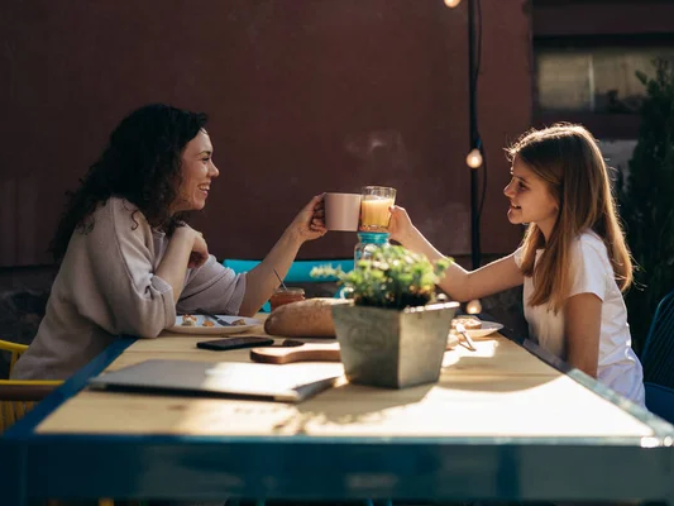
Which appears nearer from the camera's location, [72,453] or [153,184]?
[72,453]

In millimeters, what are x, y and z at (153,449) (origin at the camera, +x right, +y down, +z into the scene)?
(-226, 242, 1019)

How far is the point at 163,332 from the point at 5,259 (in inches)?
93.1

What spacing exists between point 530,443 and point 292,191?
134 inches

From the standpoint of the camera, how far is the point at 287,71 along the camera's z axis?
171 inches

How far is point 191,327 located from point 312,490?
3.93ft

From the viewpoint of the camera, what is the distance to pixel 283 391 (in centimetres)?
128

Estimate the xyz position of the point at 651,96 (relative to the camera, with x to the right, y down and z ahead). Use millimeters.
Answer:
(1523, -755, 4009)

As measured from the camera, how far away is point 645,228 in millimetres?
3960

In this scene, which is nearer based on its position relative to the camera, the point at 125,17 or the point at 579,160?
the point at 579,160

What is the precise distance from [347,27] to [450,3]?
21.6 inches

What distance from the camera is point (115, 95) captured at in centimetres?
428

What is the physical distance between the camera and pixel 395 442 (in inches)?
40.4

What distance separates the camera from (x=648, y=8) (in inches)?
178

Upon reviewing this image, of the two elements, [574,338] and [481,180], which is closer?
[574,338]

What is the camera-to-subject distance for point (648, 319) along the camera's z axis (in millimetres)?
3862

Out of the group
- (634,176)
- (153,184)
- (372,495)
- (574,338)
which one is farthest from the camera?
(634,176)

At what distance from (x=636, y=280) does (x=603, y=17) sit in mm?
1515

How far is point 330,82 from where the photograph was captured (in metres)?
4.34

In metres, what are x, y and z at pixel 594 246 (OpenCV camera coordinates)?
(0.68, -0.02, 2.20)

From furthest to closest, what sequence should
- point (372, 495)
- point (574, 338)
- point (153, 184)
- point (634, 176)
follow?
point (634, 176) → point (153, 184) → point (574, 338) → point (372, 495)

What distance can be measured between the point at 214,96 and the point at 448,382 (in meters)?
3.16

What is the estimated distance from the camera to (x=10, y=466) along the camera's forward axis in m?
1.02
